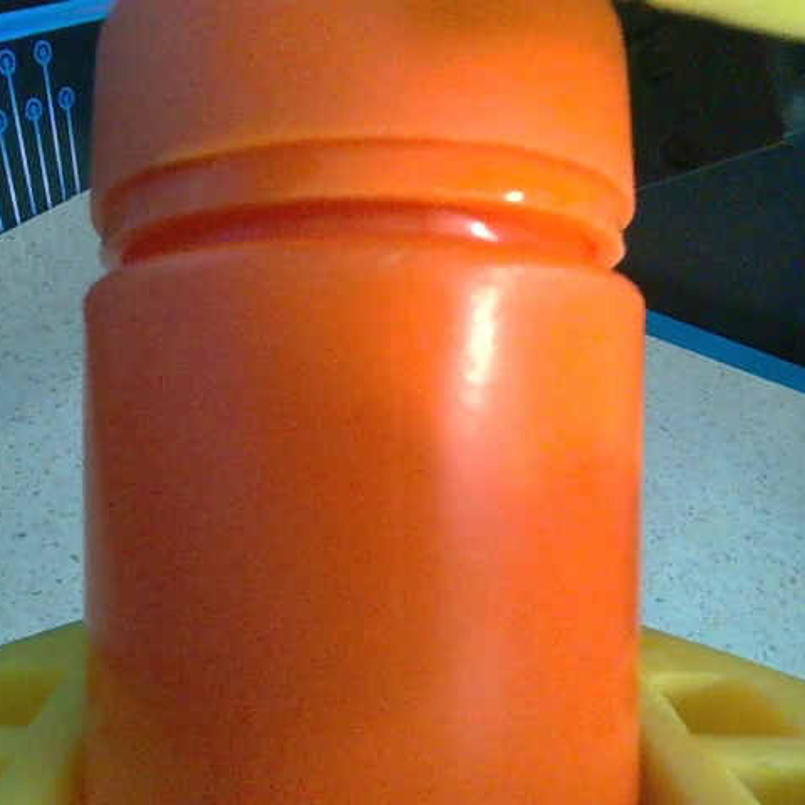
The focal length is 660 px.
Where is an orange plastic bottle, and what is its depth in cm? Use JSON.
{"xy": [363, 326], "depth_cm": 4.6}
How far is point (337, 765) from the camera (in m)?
0.05
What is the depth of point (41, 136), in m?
0.54
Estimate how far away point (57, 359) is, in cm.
44.1
